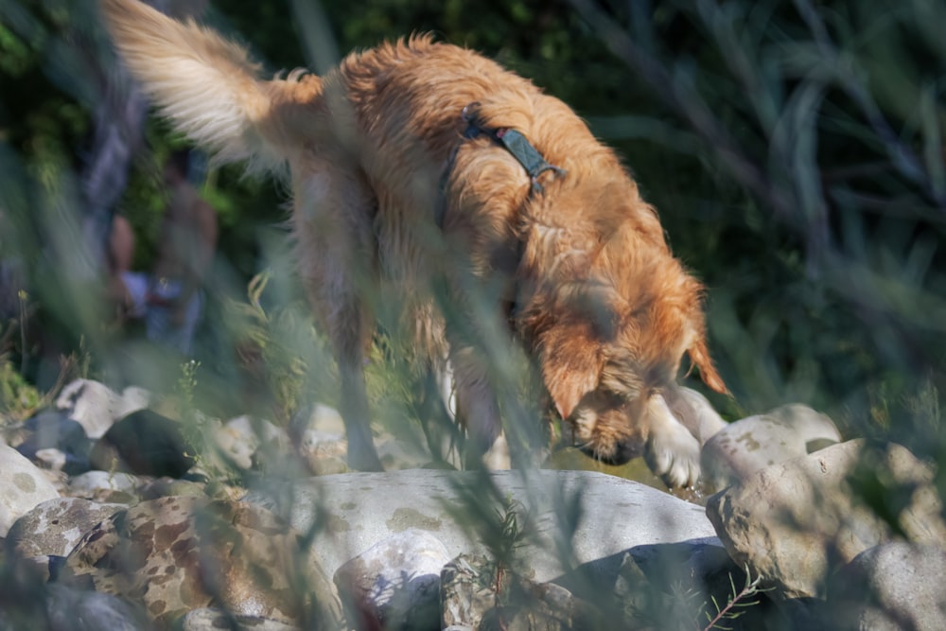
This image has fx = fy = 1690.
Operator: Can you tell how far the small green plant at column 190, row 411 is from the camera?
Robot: 2.62 meters
